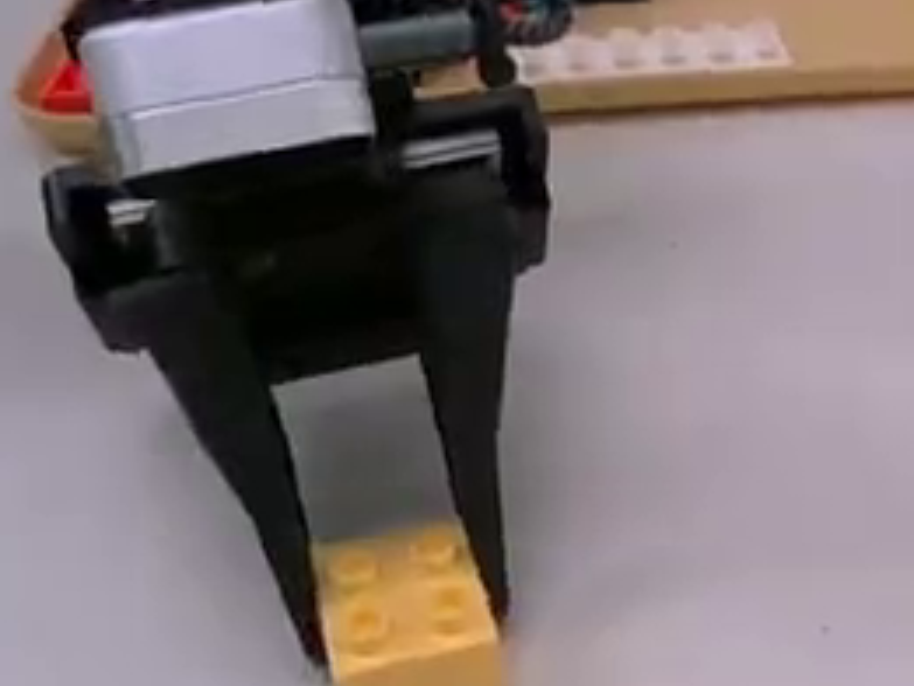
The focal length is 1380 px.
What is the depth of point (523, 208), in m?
0.296
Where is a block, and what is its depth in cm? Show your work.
Location: (407, 624)
Opposite edges: (328, 645), (493, 612)
Span in pixels = √((493 − 328)² + (645 − 612)²) = 168 px
Real span ≈ 3.1 cm
Depth = focal length × real span ÷ span in pixels = 1380 × 3.1 ÷ 168 = 25.5 cm
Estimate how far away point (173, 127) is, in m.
0.203
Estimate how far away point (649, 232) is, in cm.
40.8
